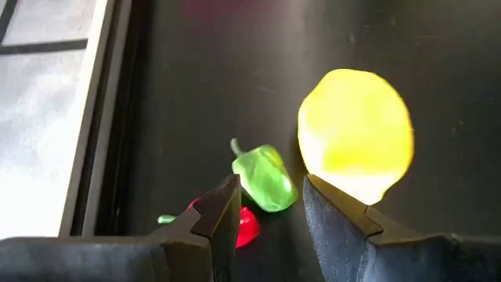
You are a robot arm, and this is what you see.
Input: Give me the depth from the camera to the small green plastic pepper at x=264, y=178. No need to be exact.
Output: Approximately 5 in
